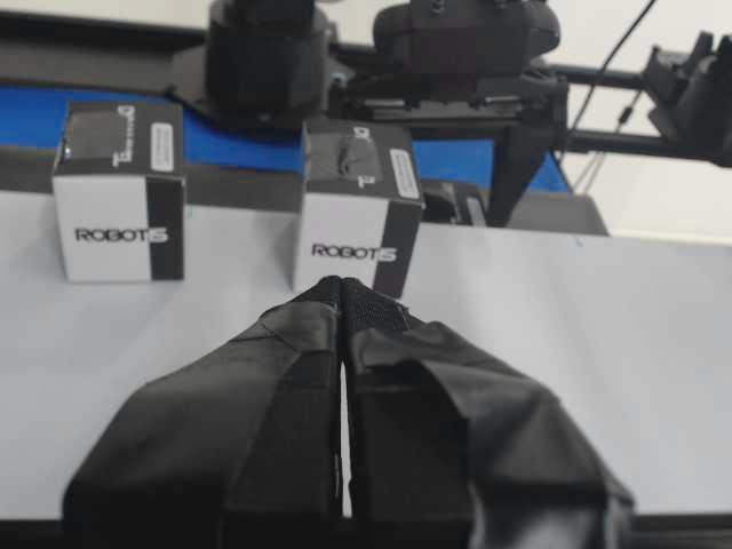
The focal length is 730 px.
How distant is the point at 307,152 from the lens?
0.993ft

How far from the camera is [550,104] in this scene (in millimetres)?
395

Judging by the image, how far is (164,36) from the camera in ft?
2.836

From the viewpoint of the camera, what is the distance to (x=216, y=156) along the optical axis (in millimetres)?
667

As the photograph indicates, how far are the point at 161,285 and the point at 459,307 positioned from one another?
0.429 ft

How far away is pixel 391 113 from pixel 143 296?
0.176m

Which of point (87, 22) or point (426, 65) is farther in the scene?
point (87, 22)

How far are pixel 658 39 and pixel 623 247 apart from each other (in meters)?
1.436

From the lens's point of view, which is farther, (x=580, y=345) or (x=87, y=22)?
(x=87, y=22)

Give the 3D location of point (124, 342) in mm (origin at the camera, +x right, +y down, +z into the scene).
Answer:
(-89, 28, 284)

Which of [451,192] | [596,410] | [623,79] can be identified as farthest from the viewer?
[623,79]

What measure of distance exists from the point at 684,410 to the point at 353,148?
0.571 ft

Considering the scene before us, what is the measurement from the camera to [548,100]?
1.291ft

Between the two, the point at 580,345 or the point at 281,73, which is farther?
the point at 281,73

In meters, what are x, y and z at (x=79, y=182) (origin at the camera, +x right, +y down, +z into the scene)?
(-0.103, -0.033, 0.273)

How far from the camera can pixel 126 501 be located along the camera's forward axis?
0.062m

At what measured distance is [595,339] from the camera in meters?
0.323

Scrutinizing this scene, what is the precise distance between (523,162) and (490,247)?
0.077 meters

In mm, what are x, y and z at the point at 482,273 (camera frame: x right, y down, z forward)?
(62, 2, 347)

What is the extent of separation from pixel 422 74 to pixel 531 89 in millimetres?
61

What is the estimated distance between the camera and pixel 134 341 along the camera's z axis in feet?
0.934

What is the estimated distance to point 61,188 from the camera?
0.894 ft

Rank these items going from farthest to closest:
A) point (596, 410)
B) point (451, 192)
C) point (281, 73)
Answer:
point (281, 73)
point (451, 192)
point (596, 410)
